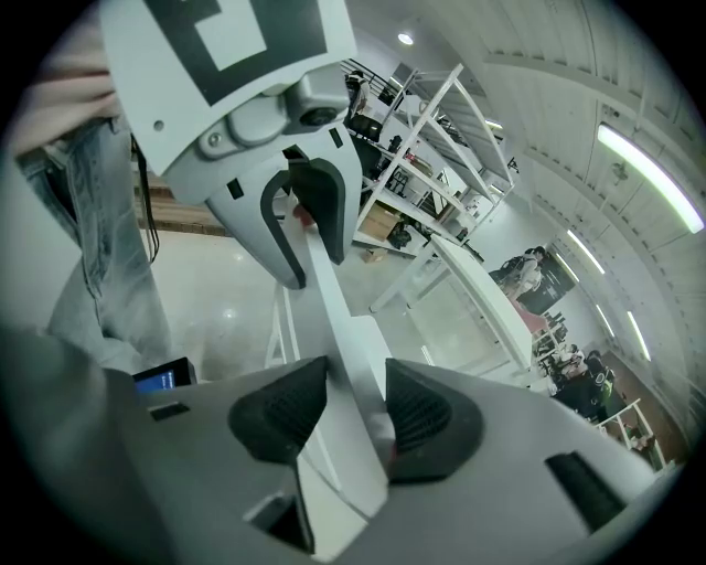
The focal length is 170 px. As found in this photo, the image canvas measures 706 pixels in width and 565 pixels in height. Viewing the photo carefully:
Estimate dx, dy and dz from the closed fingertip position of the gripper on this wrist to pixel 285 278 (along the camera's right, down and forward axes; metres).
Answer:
(-0.045, -0.051, 0.011)

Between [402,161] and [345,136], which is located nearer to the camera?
[345,136]

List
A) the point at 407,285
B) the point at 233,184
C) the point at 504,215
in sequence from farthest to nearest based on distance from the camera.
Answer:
1. the point at 504,215
2. the point at 407,285
3. the point at 233,184

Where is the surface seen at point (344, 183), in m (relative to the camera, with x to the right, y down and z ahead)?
(-0.008, -0.070, 0.116)

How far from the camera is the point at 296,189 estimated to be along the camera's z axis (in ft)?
0.505

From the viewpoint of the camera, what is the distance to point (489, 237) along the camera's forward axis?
4.981 meters

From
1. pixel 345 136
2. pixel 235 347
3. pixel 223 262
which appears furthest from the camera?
pixel 223 262

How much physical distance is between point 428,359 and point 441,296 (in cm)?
118.8

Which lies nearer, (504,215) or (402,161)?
(402,161)

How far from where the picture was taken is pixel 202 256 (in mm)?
914

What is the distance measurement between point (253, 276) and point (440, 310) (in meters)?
2.057

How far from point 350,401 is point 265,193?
0.483 ft

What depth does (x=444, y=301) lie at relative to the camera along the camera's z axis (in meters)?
2.142

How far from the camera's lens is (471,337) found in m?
1.923

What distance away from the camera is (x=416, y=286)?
2045 mm

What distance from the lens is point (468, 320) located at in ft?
7.153

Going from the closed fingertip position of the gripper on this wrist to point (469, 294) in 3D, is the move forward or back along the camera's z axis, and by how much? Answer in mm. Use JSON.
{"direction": "forward", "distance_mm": 639}

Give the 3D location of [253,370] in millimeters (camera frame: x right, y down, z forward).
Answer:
(-517, 481, 698)

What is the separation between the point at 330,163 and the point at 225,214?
0.075 meters

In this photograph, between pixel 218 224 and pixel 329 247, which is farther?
pixel 218 224

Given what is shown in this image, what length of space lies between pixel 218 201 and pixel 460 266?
92.7 centimetres

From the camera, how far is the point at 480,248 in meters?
5.256

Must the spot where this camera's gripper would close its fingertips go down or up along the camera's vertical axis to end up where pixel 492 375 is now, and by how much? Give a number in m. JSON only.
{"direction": "down", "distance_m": 0.425}

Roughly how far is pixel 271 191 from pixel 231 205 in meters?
0.025

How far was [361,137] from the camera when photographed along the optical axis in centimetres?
133.3

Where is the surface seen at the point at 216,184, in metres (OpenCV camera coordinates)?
(-0.067, -0.044, 0.061)

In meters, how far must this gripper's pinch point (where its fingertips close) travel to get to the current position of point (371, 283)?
1.528
